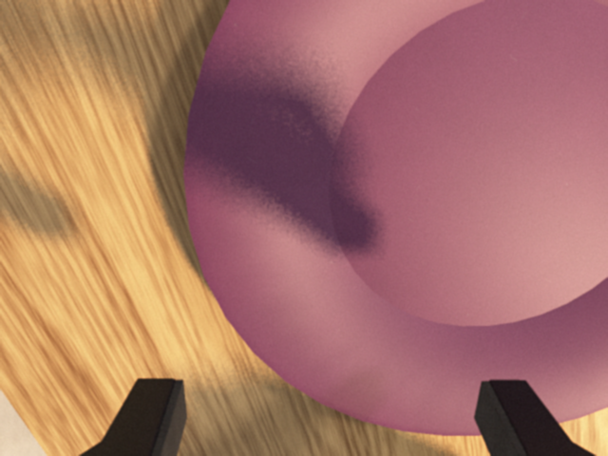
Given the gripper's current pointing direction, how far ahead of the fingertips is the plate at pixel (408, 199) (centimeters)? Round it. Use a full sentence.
The along-axis distance from the fingertips to the plate works out to 4 cm.
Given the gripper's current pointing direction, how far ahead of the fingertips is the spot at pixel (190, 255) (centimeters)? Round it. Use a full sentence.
The along-axis distance from the fingertips to the spot at pixel (190, 255) works out to 4 cm.
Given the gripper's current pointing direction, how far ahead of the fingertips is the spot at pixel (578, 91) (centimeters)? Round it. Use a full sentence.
The along-axis distance from the fingertips to the spot at pixel (578, 91) works out to 4 cm.
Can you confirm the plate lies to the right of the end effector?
yes
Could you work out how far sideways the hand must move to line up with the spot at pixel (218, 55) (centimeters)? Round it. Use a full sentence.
The left/right displacement of the spot at pixel (218, 55) relative to the tool tip is 3 cm to the left.
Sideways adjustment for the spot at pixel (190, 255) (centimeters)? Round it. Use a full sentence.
Seen from the wrist camera, the spot at pixel (190, 255) is offset from the fingertips by 4 cm to the left.
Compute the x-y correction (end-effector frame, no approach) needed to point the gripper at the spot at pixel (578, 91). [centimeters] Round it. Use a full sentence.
The in-plane displacement between the gripper axis and the spot at pixel (578, 91) amounts to 7 cm to the right and 7 cm up.
